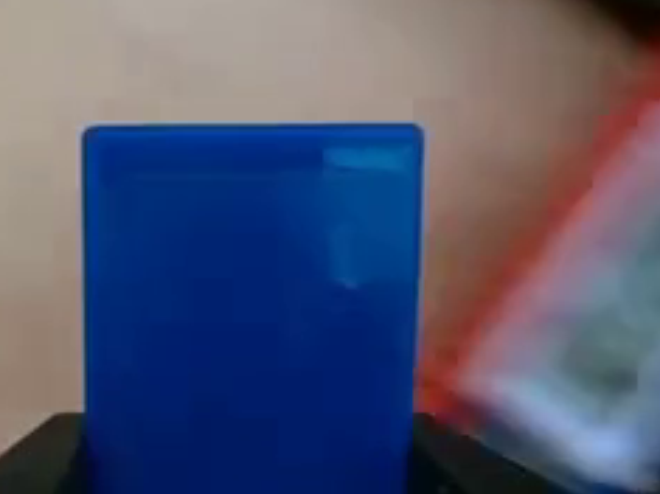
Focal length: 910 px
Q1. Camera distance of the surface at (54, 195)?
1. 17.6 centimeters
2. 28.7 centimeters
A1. 1

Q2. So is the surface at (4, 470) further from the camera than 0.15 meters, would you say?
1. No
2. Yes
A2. 1

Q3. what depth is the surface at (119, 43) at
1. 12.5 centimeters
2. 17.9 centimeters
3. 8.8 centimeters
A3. 2

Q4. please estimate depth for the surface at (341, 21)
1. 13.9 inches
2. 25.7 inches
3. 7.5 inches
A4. 3

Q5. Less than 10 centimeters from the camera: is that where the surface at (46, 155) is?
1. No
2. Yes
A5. 1

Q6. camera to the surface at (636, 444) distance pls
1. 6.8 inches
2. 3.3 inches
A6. 1

